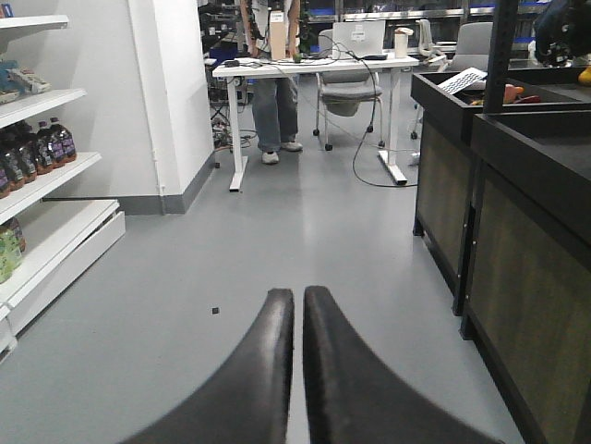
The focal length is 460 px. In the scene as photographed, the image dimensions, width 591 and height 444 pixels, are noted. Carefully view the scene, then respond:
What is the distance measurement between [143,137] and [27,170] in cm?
68.3

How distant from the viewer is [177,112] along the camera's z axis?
253.7cm

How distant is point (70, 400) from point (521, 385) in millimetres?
1249

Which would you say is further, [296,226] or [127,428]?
[296,226]

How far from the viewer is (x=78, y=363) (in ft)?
4.951

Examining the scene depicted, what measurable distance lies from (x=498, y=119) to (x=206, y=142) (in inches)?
87.42

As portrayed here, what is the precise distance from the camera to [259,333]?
0.302 feet

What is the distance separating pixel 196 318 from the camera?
169.9 cm

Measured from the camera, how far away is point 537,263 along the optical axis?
3.349 feet

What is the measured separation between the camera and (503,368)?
121.5 centimetres

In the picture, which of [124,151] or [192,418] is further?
[124,151]

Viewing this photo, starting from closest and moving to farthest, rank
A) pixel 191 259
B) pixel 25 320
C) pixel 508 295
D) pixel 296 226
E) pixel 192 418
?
1. pixel 192 418
2. pixel 508 295
3. pixel 25 320
4. pixel 191 259
5. pixel 296 226

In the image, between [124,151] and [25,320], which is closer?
[25,320]

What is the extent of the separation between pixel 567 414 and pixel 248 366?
42.40 inches

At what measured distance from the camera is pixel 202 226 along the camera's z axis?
95.91 inches

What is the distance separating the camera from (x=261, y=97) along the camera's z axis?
330.6cm

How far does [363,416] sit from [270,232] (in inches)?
89.48

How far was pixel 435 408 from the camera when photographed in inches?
2.64

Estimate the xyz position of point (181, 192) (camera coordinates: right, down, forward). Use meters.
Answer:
(-0.633, -0.081, 2.580)

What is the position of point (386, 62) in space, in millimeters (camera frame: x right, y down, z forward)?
(538, -841, 2660)

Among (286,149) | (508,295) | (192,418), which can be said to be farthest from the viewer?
(286,149)

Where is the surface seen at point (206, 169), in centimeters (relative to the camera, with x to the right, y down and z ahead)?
(-59.4, -25.6, 311.2)

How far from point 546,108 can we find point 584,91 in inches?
26.87
